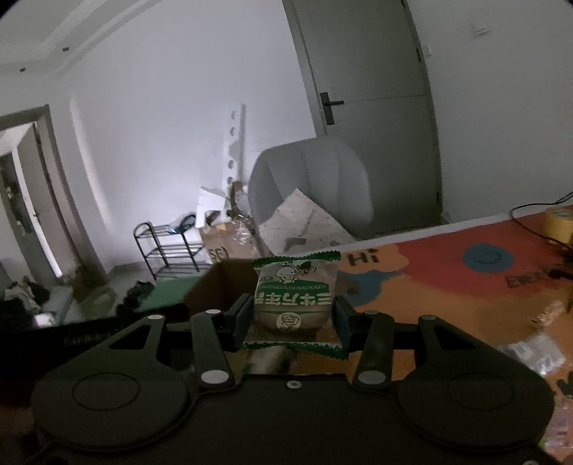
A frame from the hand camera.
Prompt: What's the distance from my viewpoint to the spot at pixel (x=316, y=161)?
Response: 1.04 m

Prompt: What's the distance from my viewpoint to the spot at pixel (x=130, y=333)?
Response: 0.07 m

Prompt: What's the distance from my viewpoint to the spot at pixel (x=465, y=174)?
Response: 1.38 m

